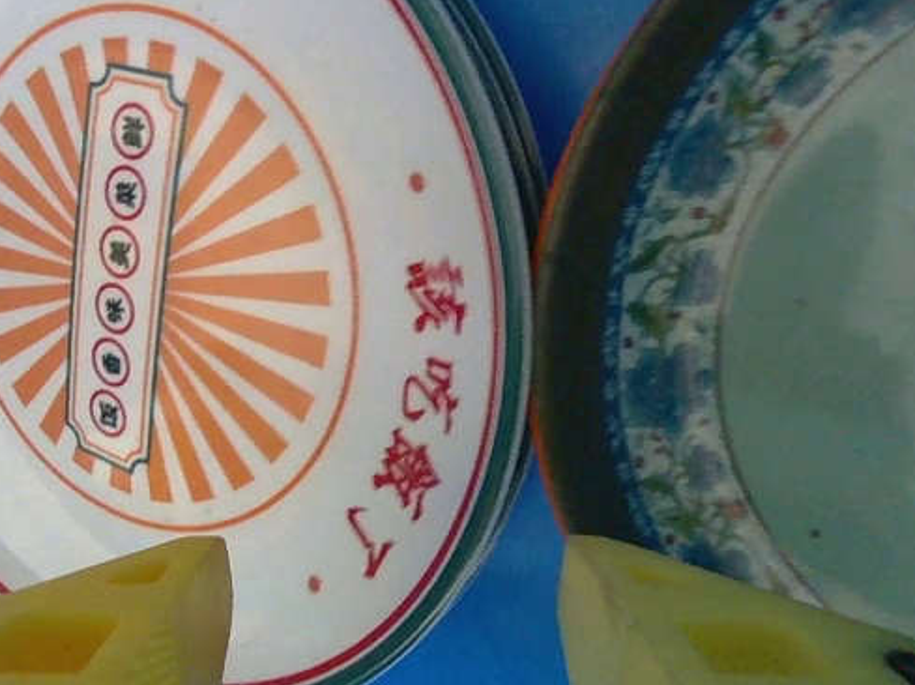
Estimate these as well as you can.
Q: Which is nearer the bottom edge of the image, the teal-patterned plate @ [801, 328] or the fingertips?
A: the fingertips
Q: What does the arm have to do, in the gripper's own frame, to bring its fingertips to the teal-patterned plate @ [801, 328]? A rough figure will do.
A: right by 2 in, then up by 1 in, then forward by 1 in
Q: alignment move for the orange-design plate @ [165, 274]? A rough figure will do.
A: left by 2 in, then up by 0 in
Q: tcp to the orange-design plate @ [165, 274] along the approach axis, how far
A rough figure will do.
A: around 3 in
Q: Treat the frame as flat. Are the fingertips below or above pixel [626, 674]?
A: above
